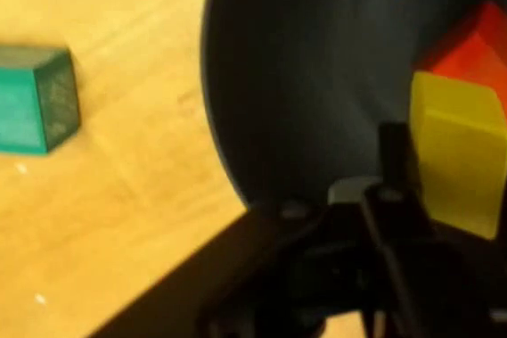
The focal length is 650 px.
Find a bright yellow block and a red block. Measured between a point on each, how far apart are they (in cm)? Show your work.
Bright yellow block: pixel (458, 121), depth ~ 14.6 cm
Red block: pixel (486, 54), depth ~ 21.0 cm
Difference in the image plane ~ 2.9 cm
Depth difference = 21.0 - 14.6 = 6.4 cm
Straight-line distance = sqrt(difference in the image plane**2 + depth difference**2) = sqrt(2.9**2 + 6.4**2) = 7.0 cm
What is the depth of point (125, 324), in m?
0.09
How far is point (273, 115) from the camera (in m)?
0.23
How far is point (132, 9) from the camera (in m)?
0.26
